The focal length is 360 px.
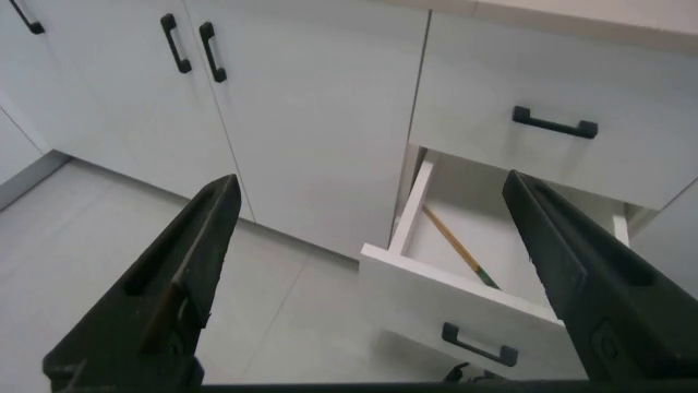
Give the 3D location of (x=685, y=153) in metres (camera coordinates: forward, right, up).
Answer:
(0.453, 0.437, 0.056)

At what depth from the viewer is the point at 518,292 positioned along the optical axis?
2.029 ft

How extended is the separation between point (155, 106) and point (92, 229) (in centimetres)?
57.4

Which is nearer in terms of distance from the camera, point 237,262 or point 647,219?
point 647,219

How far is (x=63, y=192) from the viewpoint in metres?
1.213

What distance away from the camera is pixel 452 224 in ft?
2.361

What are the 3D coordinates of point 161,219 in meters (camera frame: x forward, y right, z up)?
(1.147, -0.574, -0.070)

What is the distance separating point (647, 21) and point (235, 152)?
0.723 m

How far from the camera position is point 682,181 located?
0.481 metres

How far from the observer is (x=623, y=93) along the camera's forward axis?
42.8 centimetres

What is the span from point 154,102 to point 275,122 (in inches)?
12.08

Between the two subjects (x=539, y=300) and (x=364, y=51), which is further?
(x=539, y=300)

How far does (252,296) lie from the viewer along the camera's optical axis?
1002mm

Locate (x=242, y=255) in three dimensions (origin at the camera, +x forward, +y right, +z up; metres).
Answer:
(1.074, -0.299, -0.172)

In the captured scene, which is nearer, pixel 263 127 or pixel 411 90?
pixel 411 90

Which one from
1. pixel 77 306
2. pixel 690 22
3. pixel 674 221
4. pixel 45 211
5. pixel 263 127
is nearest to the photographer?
pixel 690 22

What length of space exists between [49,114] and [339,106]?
92.0 centimetres

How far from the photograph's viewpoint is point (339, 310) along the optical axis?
38.36 inches

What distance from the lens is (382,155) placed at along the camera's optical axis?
65.5 centimetres

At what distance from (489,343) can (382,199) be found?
1.107 ft

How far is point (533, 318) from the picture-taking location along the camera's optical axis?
1.400 ft

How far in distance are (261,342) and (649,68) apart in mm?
921

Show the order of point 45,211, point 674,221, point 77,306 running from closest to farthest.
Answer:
1. point 674,221
2. point 77,306
3. point 45,211
